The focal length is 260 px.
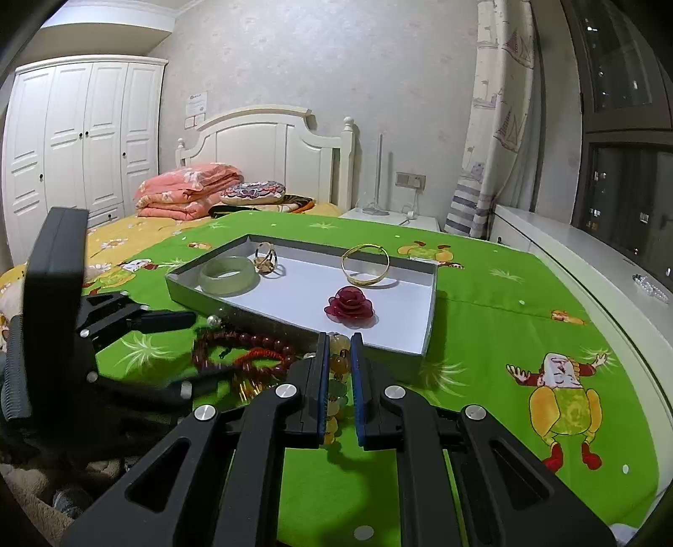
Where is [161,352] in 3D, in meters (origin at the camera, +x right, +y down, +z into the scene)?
(-0.165, 0.070, 0.194)

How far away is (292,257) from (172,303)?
18.5 centimetres

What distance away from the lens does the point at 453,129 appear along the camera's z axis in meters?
1.20

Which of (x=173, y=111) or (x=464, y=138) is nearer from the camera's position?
(x=464, y=138)

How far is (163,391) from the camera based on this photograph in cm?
11.6

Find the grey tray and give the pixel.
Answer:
[426, 323]

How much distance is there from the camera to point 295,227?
1.815 feet

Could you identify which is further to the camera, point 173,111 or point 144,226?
point 173,111

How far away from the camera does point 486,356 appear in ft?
0.68

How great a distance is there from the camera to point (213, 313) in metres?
0.24

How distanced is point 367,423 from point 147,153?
280.8cm

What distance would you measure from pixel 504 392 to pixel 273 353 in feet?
0.64

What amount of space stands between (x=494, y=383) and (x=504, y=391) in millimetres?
12

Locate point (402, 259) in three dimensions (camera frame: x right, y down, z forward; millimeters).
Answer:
(82, -23, 324)

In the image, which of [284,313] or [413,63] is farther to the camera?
[413,63]

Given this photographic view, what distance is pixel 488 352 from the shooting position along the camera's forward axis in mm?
212

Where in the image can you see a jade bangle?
(227, 274)

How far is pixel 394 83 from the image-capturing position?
1.19 metres

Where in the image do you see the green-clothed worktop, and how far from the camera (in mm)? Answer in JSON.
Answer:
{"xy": [483, 320], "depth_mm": 258}

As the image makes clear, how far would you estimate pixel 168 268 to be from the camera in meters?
0.35
